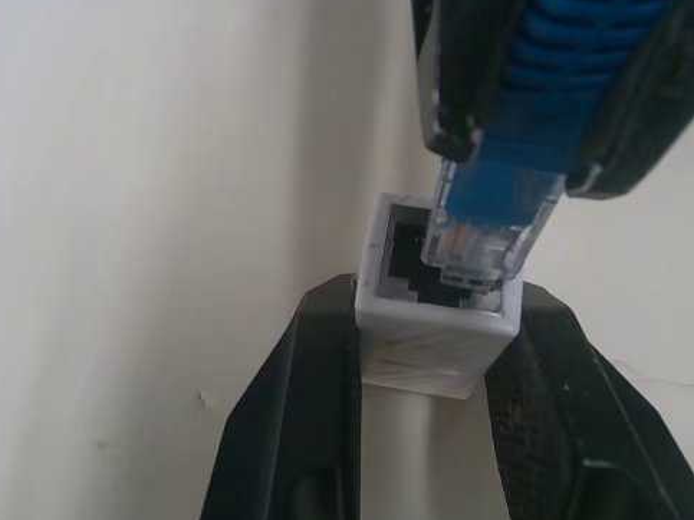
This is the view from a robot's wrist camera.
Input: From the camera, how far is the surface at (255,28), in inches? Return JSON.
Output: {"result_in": 5.1}
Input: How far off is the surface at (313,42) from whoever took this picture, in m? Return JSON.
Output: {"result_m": 0.128}
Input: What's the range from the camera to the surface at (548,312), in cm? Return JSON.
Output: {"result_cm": 7.6}
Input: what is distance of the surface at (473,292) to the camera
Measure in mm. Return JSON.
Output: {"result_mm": 73}
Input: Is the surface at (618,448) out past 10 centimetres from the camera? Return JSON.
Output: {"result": false}
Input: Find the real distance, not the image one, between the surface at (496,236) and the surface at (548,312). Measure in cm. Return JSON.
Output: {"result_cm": 2.0}
